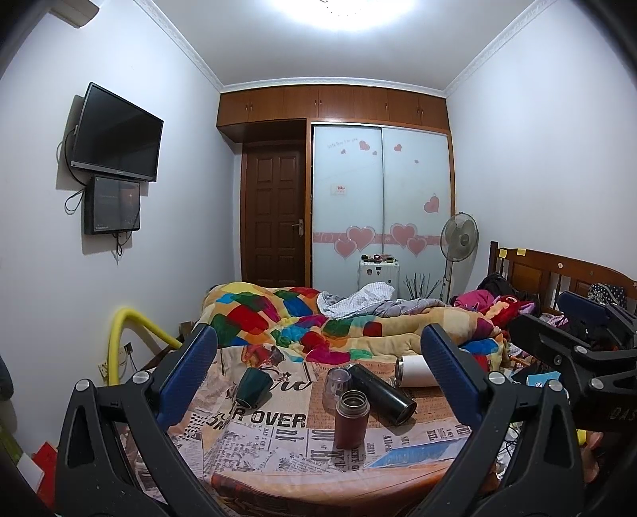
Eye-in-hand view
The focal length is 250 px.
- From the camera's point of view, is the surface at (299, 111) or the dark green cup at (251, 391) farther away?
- The surface at (299, 111).
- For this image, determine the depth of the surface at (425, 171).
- 7.6 ft.
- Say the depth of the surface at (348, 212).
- 7.9 ft.
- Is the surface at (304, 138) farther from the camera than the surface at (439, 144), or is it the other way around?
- The surface at (304, 138).
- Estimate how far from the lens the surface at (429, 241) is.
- 7.8 ft.
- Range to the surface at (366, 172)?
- 7.7 ft.
